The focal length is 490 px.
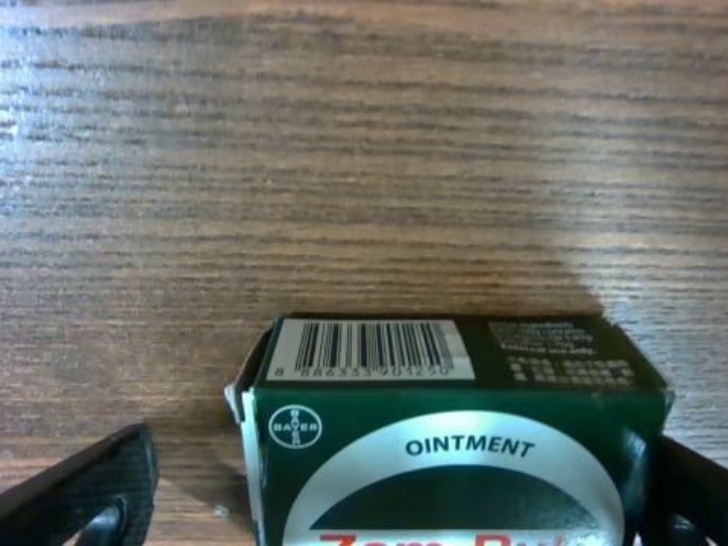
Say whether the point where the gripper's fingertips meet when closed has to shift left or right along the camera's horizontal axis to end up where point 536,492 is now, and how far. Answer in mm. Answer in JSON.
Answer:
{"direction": "right", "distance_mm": 20}

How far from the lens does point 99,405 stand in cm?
9.9

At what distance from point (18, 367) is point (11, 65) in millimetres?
53

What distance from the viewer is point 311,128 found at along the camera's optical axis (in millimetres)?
81

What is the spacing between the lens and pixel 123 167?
8.3 centimetres

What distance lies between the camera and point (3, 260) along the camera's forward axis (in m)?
0.088

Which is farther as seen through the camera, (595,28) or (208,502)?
(208,502)

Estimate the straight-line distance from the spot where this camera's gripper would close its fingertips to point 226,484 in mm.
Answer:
39

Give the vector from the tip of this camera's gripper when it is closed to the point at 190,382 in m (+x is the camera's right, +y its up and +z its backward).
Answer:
(-0.040, 0.013, -0.003)

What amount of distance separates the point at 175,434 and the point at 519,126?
0.088m

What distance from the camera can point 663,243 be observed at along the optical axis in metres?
0.089

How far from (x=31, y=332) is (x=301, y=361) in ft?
0.175

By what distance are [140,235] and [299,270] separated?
2.7 cm

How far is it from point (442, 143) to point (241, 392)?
0.051 m

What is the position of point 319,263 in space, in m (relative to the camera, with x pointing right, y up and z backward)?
(-0.008, 0.002, -0.089)

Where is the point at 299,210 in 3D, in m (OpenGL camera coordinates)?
(-0.011, 0.011, -0.086)

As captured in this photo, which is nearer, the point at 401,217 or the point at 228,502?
the point at 401,217

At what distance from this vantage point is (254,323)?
93 millimetres

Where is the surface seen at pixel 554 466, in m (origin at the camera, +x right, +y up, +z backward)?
(0.029, -0.029, -0.073)

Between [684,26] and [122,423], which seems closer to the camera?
[684,26]

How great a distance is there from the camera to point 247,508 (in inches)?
4.27

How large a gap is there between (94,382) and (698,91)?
0.398 ft

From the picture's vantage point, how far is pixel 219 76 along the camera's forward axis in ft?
0.257

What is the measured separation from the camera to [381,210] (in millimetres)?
86
